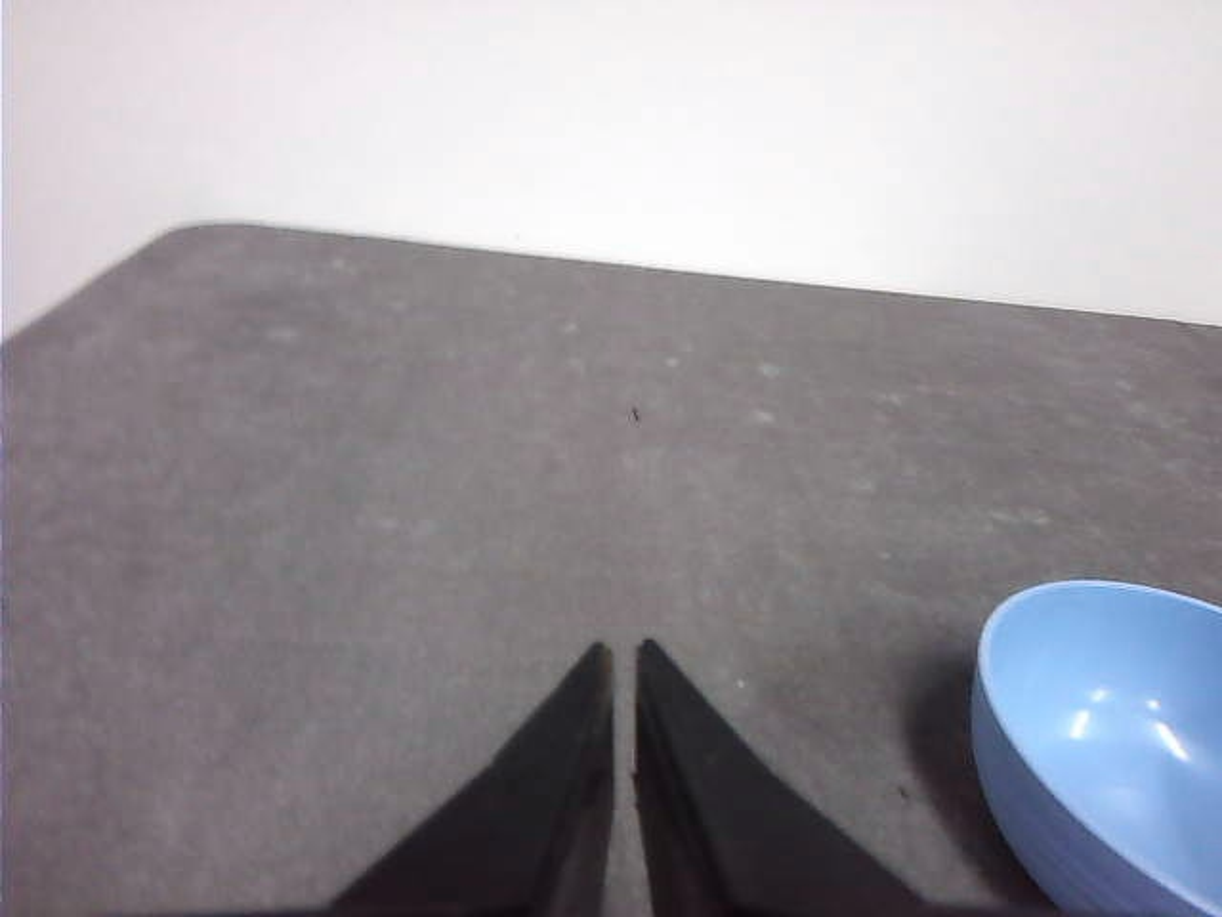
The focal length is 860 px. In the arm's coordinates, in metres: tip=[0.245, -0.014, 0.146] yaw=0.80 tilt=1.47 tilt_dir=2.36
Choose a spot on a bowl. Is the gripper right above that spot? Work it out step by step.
Bowl: pixel (1108, 738)
Spot straight below the gripper: below the picture
Error right in the picture ≈ 0.177 m
Error up in the picture ≈ 0.126 m
Picture right, in the arm's axes = (cos(yaw), sin(yaw)) = (cos(0.80), sin(0.80)) = (0.697, 0.717)
Picture up, in the arm's axes = (-sin(yaw), cos(yaw)) = (-0.717, 0.697)
Move = error right × picture right + error up × picture up = 0.177 × (0.697, 0.717) + 0.126 × (-0.717, 0.697) = (0.033, 0.215) m
Goal = tip + move = (0.245, -0.014) + (0.033, 0.215) = (0.278, 0.201) m
Distance to move = √(0.033² + 0.215²) = 0.218 m
Lined up (within 0.02 m)? 0.218 ≥ 0.02, so no
